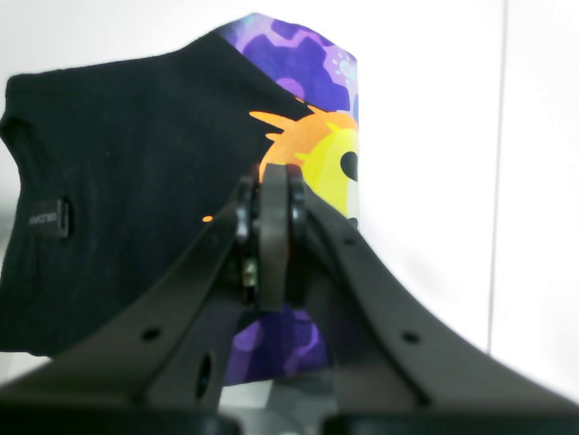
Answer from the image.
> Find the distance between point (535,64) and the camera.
17.3 cm.
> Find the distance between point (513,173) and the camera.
17.1 cm.
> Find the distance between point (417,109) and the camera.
18.6 cm.
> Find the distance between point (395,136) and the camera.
18.8 cm.
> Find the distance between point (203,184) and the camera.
19.8 cm.
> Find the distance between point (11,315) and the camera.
24.9 cm.
